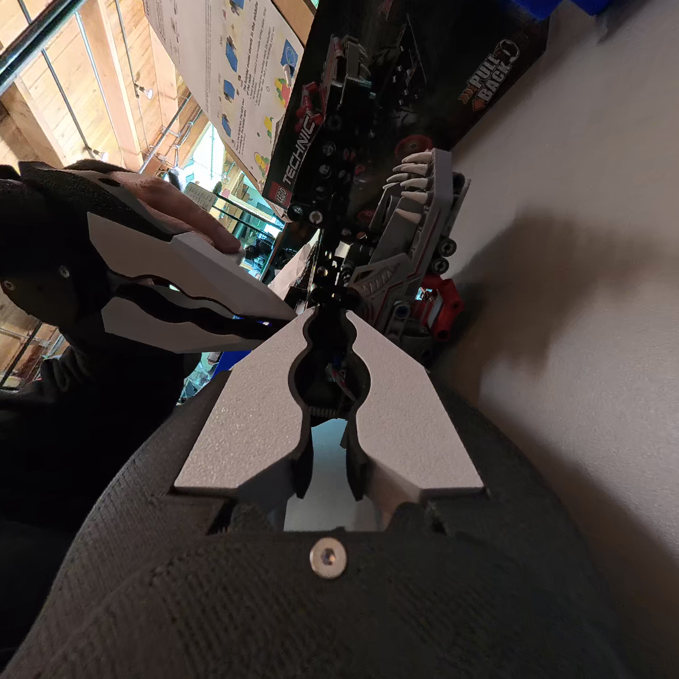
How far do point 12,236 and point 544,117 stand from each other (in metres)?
0.28

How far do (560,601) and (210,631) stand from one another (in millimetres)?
52

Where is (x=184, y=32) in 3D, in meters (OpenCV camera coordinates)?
(-0.250, -0.492, 0.493)

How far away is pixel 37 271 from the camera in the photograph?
6.00 inches

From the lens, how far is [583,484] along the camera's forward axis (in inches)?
3.55

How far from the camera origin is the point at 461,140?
26.4cm

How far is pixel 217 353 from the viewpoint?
302.7 centimetres

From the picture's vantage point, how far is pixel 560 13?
206mm

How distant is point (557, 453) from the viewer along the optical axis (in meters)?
0.10

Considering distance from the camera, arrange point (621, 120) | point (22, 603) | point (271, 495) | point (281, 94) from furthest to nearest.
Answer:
point (281, 94)
point (22, 603)
point (621, 120)
point (271, 495)

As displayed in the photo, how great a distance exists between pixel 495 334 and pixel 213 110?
0.66 metres

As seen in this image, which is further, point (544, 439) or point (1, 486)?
point (1, 486)

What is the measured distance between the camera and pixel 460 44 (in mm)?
210

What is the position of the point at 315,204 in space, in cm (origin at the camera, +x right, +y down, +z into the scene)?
(-1.0, -5.3, 12.3)

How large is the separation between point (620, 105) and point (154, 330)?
234 mm

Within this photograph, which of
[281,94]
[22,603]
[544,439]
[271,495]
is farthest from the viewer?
[281,94]

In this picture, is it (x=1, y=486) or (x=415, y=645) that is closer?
(x=415, y=645)

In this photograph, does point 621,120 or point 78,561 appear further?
point 621,120

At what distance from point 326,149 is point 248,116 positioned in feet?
1.66

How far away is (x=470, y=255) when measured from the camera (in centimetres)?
18.4

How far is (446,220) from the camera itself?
5.14 inches

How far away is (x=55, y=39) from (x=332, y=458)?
494.8 centimetres

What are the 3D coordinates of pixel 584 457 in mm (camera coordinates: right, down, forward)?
(70, 34, 93)
